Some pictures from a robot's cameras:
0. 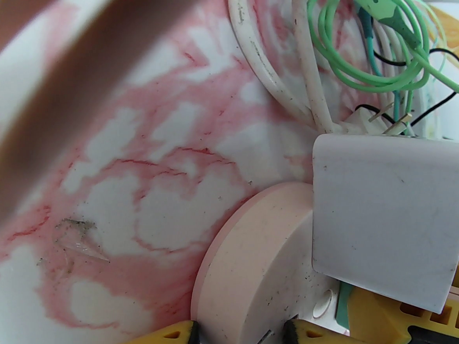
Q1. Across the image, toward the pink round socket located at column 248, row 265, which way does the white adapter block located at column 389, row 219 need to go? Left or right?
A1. Left.

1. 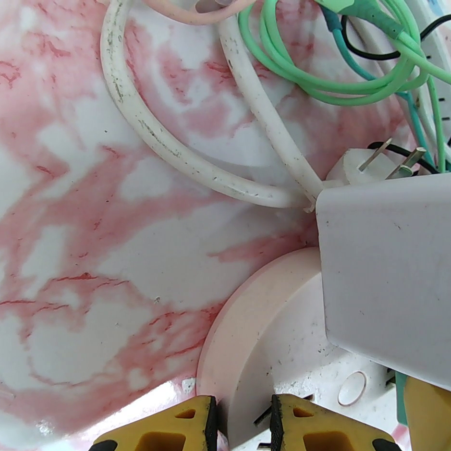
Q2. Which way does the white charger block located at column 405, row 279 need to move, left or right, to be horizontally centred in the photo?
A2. Left.

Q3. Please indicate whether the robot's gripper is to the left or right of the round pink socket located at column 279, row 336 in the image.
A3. Left.

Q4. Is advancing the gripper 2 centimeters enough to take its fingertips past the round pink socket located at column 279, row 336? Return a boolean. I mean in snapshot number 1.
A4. True

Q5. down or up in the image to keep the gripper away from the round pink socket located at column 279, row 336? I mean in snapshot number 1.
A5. Down.

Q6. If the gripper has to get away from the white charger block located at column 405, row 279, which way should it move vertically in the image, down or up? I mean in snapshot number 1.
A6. Down.

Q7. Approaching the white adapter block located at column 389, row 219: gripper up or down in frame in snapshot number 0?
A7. Up.

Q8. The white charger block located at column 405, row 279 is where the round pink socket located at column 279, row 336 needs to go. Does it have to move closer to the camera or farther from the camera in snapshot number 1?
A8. Closer.

